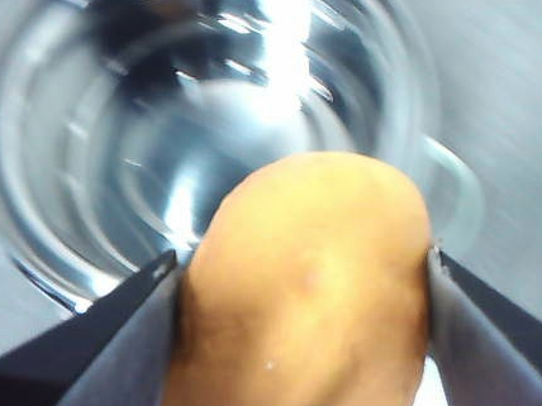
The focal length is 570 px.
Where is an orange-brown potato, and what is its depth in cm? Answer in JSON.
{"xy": [305, 289], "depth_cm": 12.1}
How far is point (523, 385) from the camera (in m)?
0.104
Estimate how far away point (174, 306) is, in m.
0.137
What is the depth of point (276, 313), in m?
0.120
